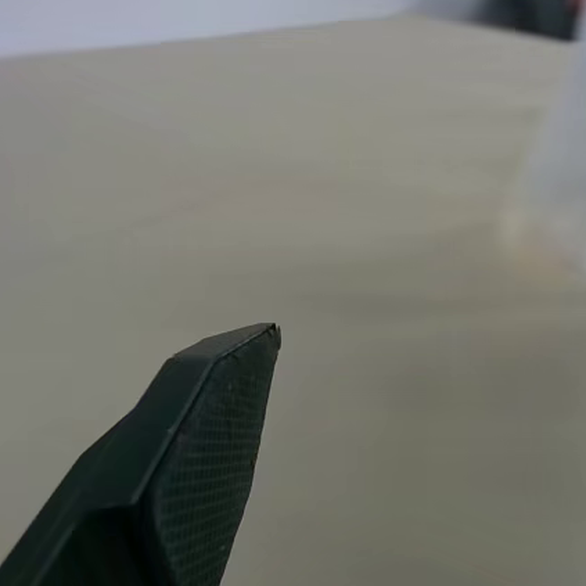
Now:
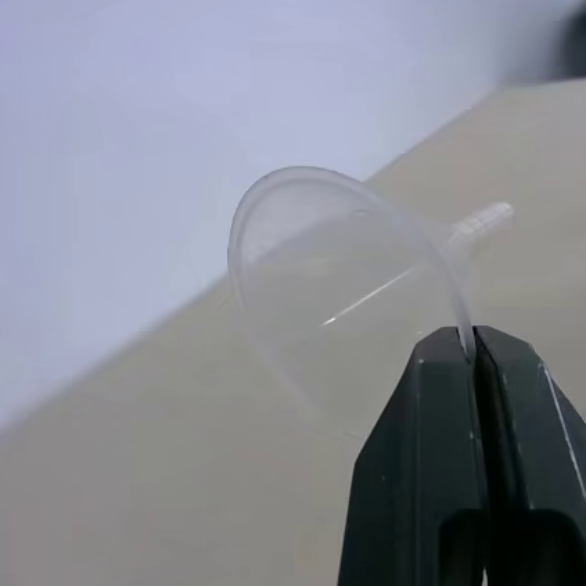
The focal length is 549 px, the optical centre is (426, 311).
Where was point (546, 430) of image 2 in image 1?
on the gripper
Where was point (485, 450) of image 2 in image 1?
on the gripper
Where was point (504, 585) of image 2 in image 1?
on the gripper
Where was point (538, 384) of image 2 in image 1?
on the gripper
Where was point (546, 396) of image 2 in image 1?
on the gripper
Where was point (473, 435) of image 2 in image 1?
on the gripper
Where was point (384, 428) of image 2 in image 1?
on the gripper
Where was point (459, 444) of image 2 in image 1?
on the gripper
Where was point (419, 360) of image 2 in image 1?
on the gripper
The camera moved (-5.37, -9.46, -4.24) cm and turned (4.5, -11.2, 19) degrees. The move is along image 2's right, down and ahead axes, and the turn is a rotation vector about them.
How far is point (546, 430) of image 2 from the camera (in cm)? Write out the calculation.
Same point in image 1: it moves with the camera, so can't triangulate
Estimated depth ≈ 6.5 cm
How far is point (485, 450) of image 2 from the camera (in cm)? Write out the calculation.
Same point in image 1: it moves with the camera, so can't triangulate
Estimated depth ≈ 6.9 cm
